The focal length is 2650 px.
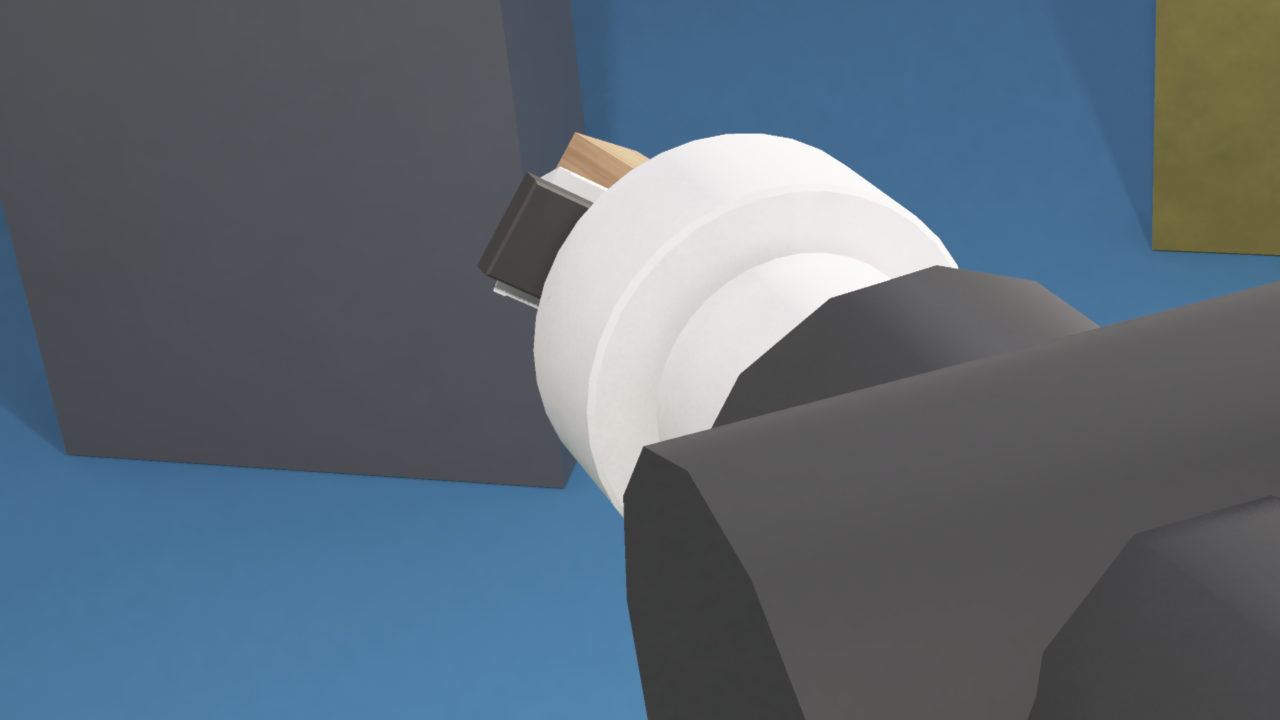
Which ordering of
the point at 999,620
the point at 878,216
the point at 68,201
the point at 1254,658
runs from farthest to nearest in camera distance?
the point at 68,201
the point at 878,216
the point at 999,620
the point at 1254,658

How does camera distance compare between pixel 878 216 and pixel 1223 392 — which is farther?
pixel 878 216

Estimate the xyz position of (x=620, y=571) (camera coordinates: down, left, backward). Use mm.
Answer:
(166, 15, -2086)

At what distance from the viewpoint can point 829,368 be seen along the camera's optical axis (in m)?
0.381

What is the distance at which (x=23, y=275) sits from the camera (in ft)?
7.175

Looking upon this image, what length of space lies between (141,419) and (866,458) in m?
1.976

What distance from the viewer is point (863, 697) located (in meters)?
0.297

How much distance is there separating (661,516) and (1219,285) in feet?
6.798

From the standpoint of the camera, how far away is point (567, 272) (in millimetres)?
461

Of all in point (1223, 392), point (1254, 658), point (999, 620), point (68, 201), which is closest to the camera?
point (1254, 658)

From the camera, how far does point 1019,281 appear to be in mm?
403

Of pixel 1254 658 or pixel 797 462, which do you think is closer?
pixel 1254 658

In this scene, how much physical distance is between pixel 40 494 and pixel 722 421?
6.327 feet

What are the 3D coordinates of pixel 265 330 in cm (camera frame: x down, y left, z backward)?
(-2.4, 30.5, -216.0)

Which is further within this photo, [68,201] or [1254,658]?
[68,201]

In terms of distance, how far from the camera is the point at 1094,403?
1.070 ft

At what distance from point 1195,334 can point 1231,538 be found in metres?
0.043

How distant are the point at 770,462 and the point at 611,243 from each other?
0.136m

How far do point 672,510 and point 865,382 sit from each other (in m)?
0.049

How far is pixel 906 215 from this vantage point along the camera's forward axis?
1.487 ft

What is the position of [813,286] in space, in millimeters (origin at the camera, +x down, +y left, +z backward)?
(-12, -28, -431)

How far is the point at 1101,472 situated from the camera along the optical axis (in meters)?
0.314

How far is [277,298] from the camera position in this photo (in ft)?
7.016
